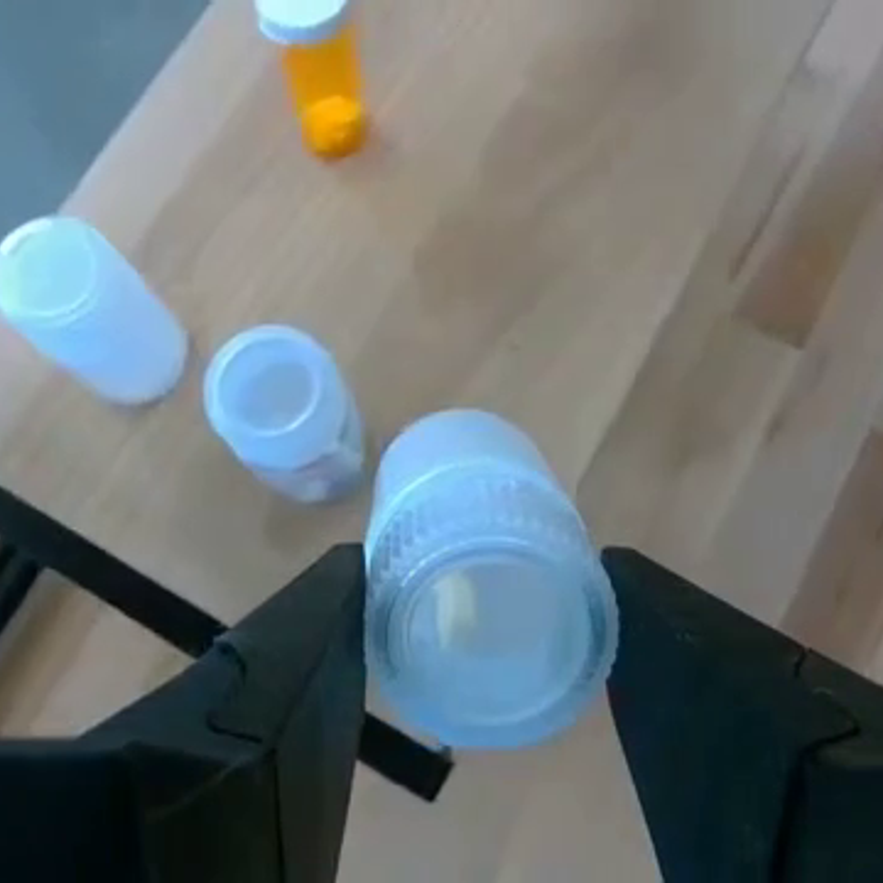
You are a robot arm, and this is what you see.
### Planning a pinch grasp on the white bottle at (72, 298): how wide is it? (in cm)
about 3.3 cm

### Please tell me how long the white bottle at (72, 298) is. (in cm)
about 6.3 cm

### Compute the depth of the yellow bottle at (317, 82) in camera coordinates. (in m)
about 0.239 m

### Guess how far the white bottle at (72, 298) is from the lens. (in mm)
about 195 mm

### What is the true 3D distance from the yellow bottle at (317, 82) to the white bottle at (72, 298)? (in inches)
about 4.0 in

